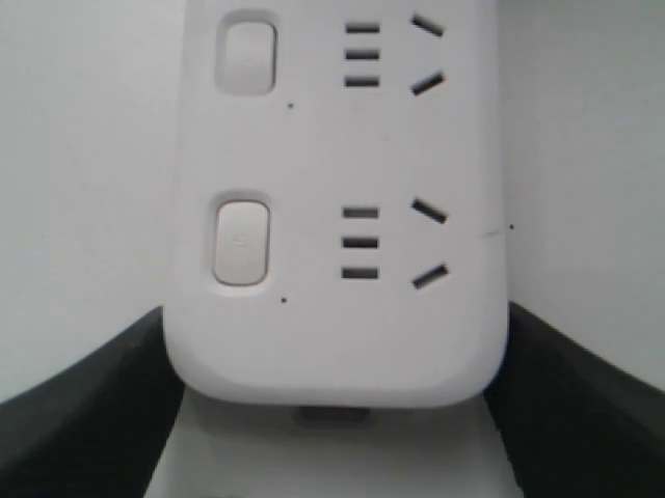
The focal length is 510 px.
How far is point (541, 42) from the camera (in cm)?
14.2
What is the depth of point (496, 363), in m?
0.097
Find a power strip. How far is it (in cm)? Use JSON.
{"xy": [340, 253], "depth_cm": 10.0}
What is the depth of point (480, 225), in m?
0.101
